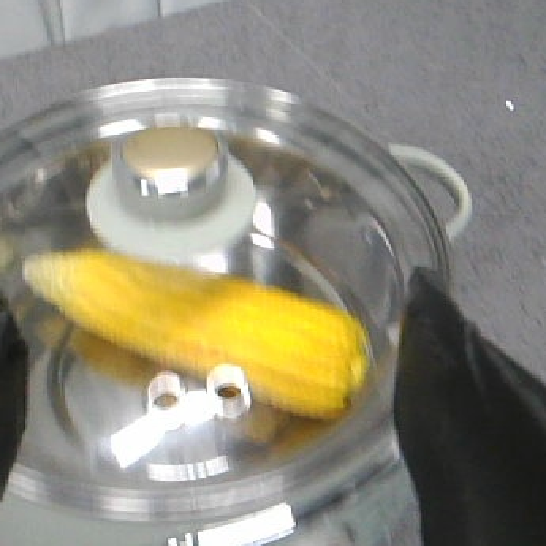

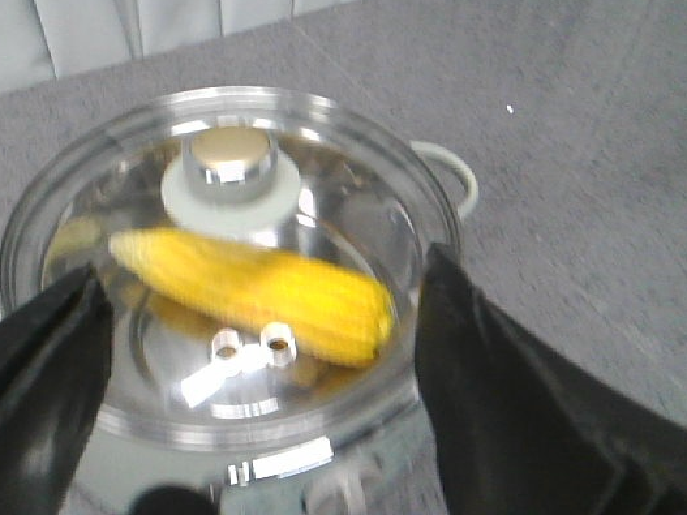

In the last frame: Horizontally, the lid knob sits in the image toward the left.
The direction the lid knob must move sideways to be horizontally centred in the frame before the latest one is right.
